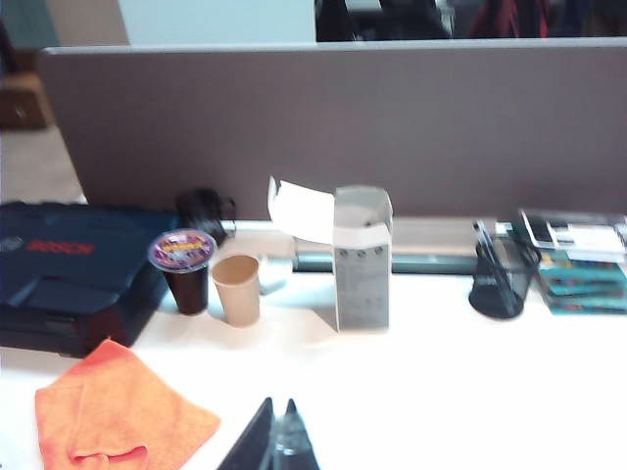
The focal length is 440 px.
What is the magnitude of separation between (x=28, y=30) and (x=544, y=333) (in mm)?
3979

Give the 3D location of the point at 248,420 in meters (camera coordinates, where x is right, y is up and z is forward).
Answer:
(-0.092, -0.230, 0.556)

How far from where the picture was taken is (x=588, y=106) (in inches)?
27.92

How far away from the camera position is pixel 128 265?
0.678m

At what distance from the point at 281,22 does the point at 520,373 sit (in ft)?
6.500

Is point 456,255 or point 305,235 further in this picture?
point 456,255

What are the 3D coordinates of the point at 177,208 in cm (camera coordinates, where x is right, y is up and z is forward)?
(-27.5, 5.4, 84.9)

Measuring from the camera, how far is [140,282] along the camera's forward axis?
67.4 cm

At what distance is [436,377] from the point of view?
59.8 cm

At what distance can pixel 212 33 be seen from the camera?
199.7cm

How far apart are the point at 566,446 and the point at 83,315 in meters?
0.623

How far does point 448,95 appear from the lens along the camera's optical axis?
0.718 m

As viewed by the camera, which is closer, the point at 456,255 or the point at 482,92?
the point at 482,92

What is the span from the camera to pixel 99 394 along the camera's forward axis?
0.585 meters

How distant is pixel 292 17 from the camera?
212.5 centimetres

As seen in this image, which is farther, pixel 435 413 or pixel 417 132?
pixel 417 132

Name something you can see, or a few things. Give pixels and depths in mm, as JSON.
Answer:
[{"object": "orange cloth", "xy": [119, 416], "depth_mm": 557}]

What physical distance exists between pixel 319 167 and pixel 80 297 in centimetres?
43.6
